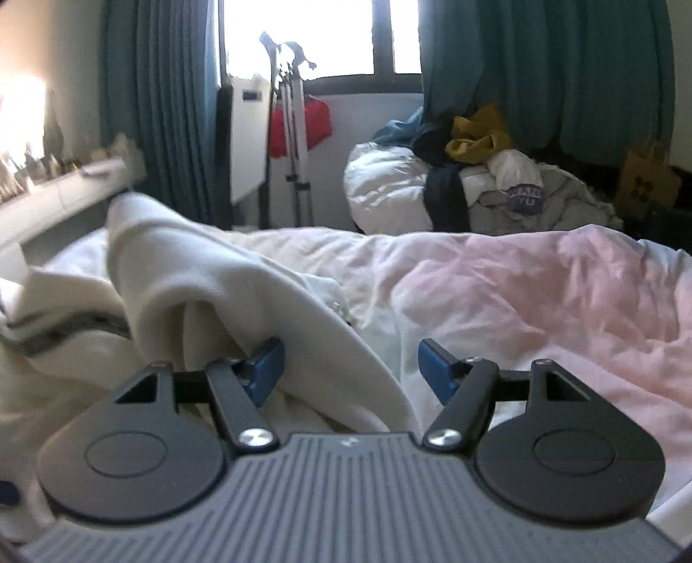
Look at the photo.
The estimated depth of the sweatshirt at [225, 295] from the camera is 11.2 cm.
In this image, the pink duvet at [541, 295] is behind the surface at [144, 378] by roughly 22.9 cm.
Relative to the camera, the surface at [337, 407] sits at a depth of 13.1 cm.
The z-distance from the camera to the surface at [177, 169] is 144.8 cm.
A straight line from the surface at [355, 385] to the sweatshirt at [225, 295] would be 6.6 cm long.
